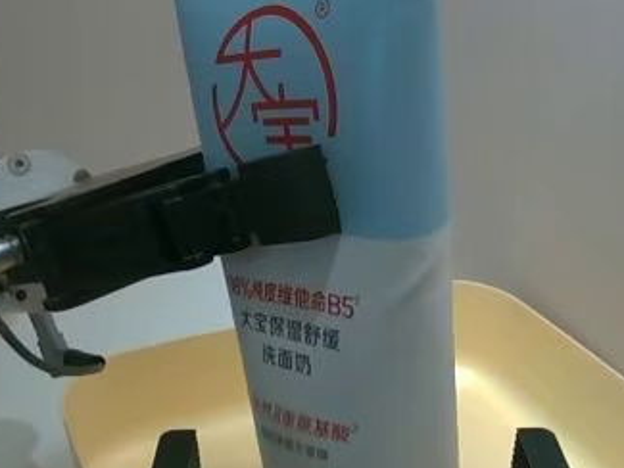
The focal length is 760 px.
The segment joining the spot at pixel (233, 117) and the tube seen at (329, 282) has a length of 4.1 cm.
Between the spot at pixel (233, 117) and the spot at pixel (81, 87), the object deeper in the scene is the spot at pixel (81, 87).
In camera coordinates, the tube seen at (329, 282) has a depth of 15.5 cm.
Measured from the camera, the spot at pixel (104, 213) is 17.0 cm away.
